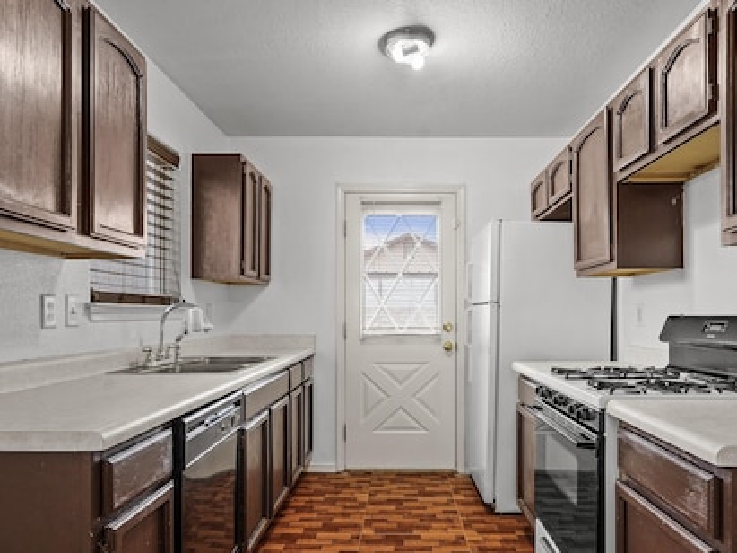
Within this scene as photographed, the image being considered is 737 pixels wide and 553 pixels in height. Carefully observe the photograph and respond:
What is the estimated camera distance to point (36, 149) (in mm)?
1740

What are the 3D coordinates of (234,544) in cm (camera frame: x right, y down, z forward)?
(-51, 102, 250)

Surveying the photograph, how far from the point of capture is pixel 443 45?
310 centimetres

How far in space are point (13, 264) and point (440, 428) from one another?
3135mm

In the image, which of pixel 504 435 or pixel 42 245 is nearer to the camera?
pixel 42 245

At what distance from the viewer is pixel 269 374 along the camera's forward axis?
3.20m

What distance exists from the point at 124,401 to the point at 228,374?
2.52 feet

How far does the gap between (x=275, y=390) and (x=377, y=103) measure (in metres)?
1.78

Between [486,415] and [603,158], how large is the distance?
1.52 meters

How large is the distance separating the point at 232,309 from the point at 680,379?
3051mm

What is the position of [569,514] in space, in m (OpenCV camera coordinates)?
(0.69, 0.81, 2.20)

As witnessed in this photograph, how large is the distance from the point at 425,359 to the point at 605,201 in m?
2.05

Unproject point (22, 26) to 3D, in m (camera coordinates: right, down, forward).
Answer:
(-0.83, -0.60, 1.68)

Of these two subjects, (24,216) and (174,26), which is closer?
(24,216)

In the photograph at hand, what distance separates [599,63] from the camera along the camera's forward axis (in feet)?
10.7

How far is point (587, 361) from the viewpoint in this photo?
11.3 feet

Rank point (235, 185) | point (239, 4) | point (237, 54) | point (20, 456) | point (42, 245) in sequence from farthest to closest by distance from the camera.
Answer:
point (235, 185)
point (237, 54)
point (239, 4)
point (42, 245)
point (20, 456)

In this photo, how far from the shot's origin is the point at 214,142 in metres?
4.41

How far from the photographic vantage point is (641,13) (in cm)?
271

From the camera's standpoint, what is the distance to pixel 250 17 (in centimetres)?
284

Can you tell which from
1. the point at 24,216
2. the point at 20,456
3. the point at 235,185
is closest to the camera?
the point at 20,456

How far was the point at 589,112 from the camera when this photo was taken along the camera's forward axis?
4082 mm
